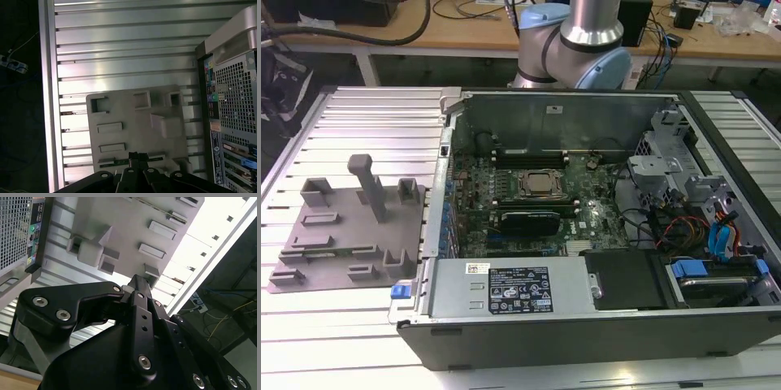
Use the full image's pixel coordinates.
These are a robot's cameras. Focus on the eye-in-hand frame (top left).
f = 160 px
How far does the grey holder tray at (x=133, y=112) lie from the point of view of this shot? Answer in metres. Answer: 0.362 m
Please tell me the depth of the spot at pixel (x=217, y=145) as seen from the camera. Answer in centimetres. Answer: 35.3 cm
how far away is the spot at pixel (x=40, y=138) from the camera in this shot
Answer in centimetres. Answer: 115.4 cm
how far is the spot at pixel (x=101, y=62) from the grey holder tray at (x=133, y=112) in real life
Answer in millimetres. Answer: 139 mm
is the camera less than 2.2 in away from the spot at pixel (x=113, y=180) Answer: nope
